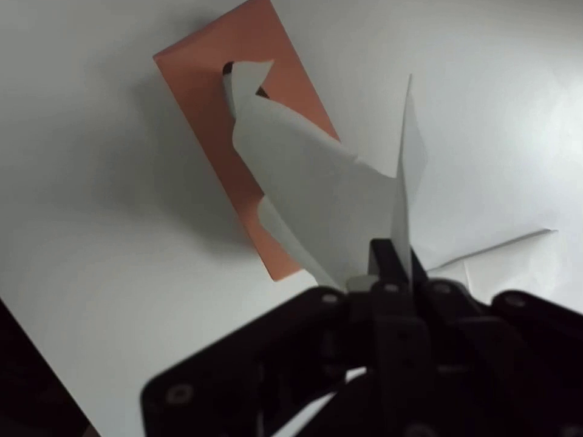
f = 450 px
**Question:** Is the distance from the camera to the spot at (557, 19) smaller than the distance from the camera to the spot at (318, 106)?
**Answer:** no

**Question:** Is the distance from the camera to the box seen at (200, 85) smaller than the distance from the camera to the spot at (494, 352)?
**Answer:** no

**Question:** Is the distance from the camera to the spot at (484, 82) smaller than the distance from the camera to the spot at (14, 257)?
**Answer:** yes

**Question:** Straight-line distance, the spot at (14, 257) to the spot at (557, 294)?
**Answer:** Approximately 67.7 centimetres.

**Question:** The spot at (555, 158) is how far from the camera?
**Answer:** Looks like 49.7 centimetres.

